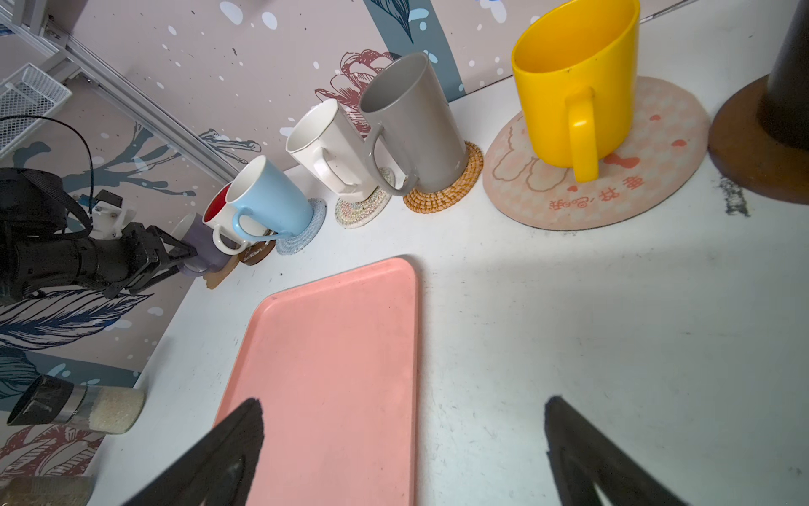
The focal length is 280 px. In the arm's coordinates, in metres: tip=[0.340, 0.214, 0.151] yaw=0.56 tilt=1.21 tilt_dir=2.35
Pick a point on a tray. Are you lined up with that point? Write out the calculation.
Tray: at (330, 346)
Spot straight below the gripper: (504, 451)
Gap right in the image ≈ -0.167 m
Gap up in the image ≈ 0.099 m
Image right, in the arm's axes = (cos(yaw), sin(yaw)) = (cos(0.56), sin(0.56)) = (0.847, 0.531)
Image up, in the arm's axes = (-sin(yaw), cos(yaw)) = (-0.531, 0.847)
Move = gap right · image right + gap up · image up = -0.167 · (0.847, 0.531) + 0.099 · (-0.531, 0.847) = (-0.194, -0.005) m
New position = tip + move = (0.340, 0.214) + (-0.194, -0.005) = (0.146, 0.209) m
Distance to move = √((-0.194)² + (-0.005)²) = 0.194 m
Lined up (within 0.02 m)? 0.194 ≥ 0.02, so no
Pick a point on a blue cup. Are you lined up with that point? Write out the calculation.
Blue cup: at (265, 197)
Spot straight below the gripper: (504, 451)
Gap right in the image ≈ -0.242 m
Gap up in the image ≈ 0.280 m
Image right, in the arm's axes = (cos(yaw), sin(yaw)) = (cos(0.56), sin(0.56)) = (0.847, 0.531)
Image up, in the arm's axes = (-sin(yaw), cos(yaw)) = (-0.531, 0.847)
Move = gap right · image right + gap up · image up = -0.242 · (0.847, 0.531) + 0.280 · (-0.531, 0.847) = (-0.354, 0.109) m
New position = tip + move = (0.340, 0.214) + (-0.354, 0.109) = (-0.014, 0.323) m
Distance to move = √((-0.354)² + 0.109²) = 0.370 m
Lined up (within 0.02 m)? 0.370 ≥ 0.02, so no
